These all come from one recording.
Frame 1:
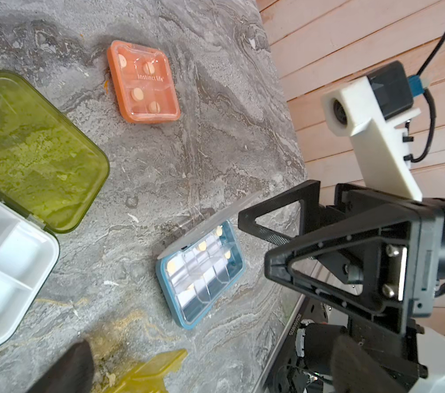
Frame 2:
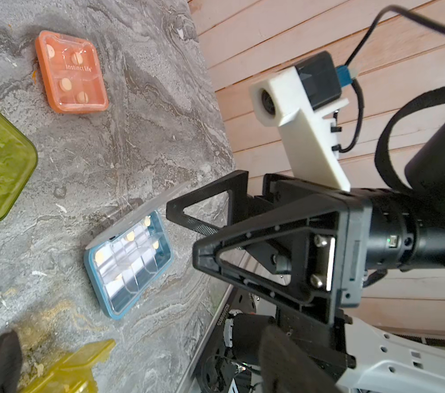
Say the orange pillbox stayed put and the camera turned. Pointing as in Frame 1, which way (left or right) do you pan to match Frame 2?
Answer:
right
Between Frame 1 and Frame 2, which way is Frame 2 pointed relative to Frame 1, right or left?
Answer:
right
